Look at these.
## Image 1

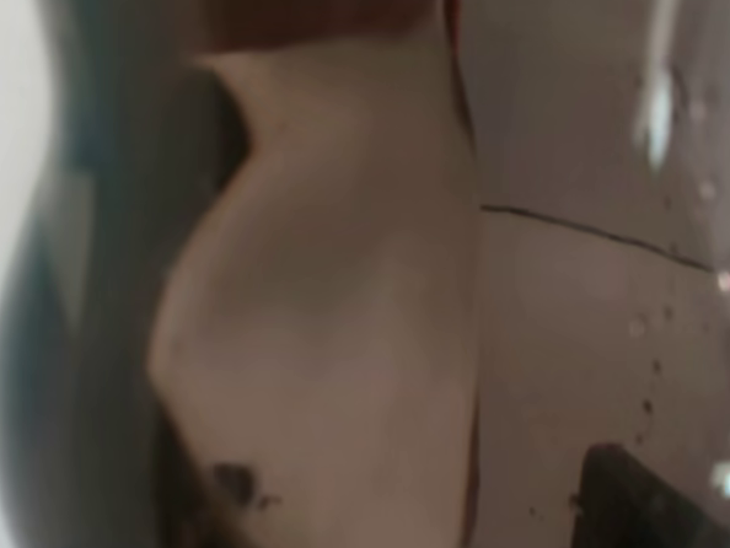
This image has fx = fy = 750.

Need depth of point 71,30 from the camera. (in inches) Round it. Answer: Roughly 9 inches.
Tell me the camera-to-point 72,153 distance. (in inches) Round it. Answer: I'd say 9 inches.
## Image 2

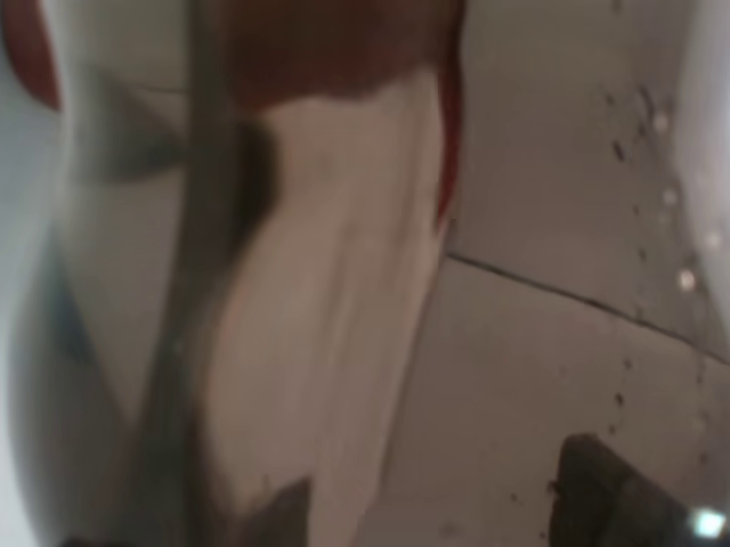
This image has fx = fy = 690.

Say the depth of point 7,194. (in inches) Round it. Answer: It's roughly 10 inches from the lens.
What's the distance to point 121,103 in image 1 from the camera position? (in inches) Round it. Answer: 10 inches or so.
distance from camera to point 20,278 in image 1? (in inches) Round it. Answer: The camera is 9 inches from point 20,278 in image 1.
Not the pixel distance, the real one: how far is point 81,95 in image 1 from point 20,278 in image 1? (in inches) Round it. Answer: About 2 inches.
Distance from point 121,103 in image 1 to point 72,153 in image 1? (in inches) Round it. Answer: Around 1 inch.
